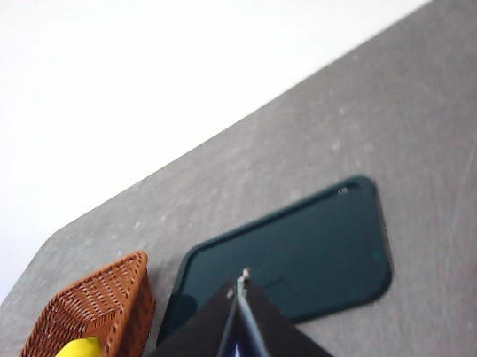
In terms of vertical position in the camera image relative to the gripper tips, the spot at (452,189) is further up.
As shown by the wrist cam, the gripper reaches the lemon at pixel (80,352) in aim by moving down.
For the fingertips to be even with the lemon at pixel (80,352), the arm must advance 24.8 centimetres.
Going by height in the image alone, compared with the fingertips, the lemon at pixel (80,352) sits lower.
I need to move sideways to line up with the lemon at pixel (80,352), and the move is 17.1 centimetres to the left.
